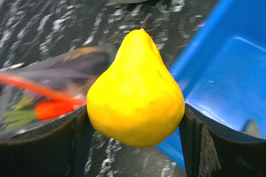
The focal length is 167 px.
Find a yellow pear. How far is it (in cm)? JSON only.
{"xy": [135, 89], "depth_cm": 10.2}
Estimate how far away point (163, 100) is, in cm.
10.3
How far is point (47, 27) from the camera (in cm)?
48.6
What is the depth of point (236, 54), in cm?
35.3
